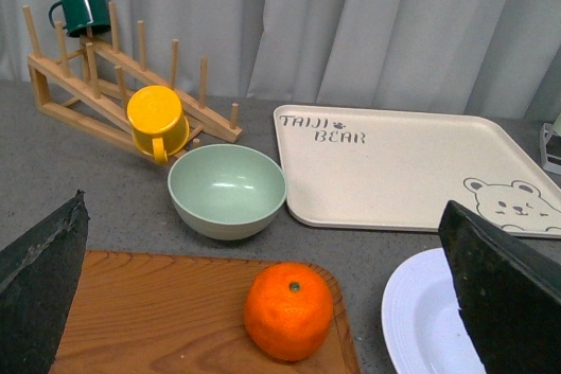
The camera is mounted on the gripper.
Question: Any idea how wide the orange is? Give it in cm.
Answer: roughly 6.9 cm

